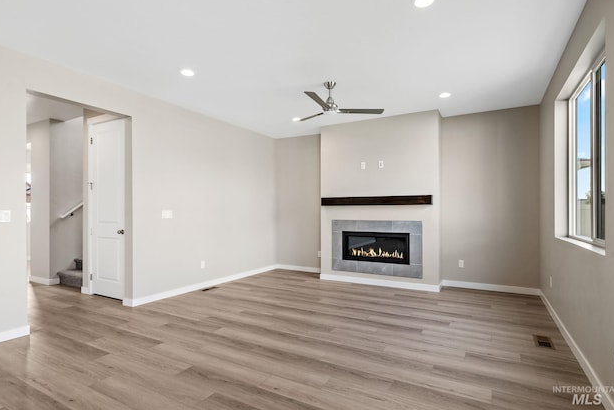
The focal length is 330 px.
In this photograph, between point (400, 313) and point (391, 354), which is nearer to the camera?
point (391, 354)

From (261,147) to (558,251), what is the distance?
4.94 meters

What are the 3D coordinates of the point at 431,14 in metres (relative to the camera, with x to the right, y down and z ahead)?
(0.95, -1.46, 2.54)

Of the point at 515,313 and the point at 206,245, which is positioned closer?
the point at 515,313

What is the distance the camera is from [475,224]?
5.07 meters

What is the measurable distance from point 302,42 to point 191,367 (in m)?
2.84

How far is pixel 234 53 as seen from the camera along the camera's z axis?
3.16 metres

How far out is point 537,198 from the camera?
4.71 metres

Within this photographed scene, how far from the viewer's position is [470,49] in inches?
122

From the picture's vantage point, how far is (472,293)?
15.6 ft

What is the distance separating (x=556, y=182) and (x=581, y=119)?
2.34 ft

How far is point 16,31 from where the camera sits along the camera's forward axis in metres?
2.75

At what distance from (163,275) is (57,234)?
7.73ft

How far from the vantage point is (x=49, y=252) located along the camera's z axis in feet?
17.1

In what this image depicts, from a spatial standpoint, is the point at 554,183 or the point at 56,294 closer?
the point at 554,183

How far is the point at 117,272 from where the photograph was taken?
4.30 meters

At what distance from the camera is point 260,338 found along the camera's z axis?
120 inches

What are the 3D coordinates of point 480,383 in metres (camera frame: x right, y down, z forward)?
(1.18, 1.21, 2.23)

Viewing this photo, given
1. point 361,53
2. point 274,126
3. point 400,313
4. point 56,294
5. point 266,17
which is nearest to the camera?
point 266,17

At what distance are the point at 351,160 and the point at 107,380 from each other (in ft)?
14.5

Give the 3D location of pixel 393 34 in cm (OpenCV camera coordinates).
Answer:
(74, -145, 282)

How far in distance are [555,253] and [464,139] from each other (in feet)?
7.45

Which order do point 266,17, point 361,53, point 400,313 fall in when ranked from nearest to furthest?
point 266,17
point 361,53
point 400,313
